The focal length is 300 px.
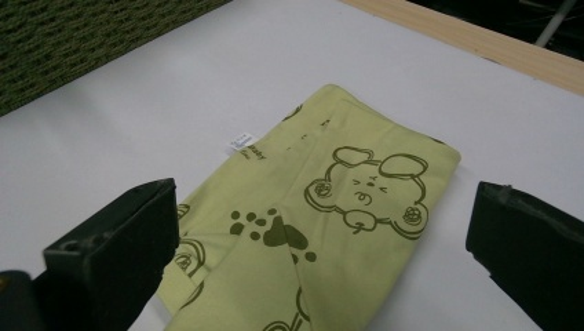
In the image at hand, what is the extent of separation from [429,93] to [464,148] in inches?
2.89

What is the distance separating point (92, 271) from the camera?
0.175 ft

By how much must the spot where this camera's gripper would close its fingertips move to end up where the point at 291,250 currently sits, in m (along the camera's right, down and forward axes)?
(-0.009, 0.045, 0.070)

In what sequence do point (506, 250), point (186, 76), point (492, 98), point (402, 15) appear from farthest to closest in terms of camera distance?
point (402, 15) > point (186, 76) > point (492, 98) > point (506, 250)

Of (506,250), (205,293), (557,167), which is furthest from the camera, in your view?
(557,167)

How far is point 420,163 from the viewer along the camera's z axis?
0.734ft

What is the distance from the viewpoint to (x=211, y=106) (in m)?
0.31

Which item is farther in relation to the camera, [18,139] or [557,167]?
[18,139]

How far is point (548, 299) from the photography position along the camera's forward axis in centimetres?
6.4

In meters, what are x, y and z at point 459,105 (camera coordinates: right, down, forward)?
(0.165, -0.059, 0.292)

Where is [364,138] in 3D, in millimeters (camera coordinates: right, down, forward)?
(62, -23, 255)

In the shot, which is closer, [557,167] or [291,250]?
[291,250]

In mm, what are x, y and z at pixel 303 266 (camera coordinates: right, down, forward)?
(7, 60, 176)

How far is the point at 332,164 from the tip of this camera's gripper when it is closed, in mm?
131

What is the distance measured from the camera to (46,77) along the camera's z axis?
329 mm

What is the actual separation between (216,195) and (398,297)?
0.488ft

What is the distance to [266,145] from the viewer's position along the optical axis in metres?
0.27

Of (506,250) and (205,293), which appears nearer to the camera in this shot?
(506,250)

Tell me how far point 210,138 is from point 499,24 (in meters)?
1.60

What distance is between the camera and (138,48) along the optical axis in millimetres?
381

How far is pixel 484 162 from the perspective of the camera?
0.831ft

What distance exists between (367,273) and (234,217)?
100mm

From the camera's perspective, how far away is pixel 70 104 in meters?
0.33

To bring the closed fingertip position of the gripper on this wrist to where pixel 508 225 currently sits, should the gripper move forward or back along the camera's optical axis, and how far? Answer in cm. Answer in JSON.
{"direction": "back", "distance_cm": 4.1}

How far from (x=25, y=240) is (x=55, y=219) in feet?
0.08

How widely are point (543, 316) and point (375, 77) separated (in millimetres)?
289

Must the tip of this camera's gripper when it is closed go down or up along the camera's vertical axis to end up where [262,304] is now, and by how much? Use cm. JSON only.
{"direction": "down", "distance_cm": 6.6}
